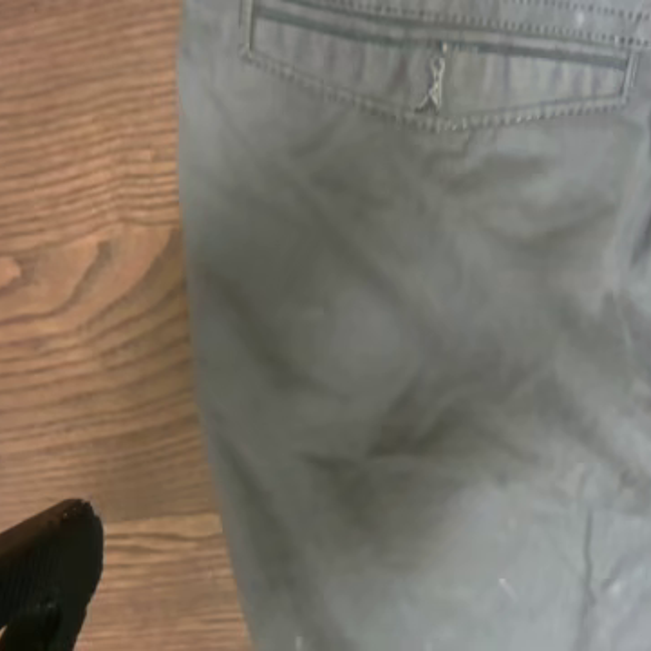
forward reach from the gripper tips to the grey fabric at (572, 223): 146 mm.
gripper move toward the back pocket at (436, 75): 20 mm right, then 61 mm up, then 160 mm forward.
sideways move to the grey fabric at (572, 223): 72 mm right.
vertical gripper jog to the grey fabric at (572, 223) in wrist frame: 10 mm up.
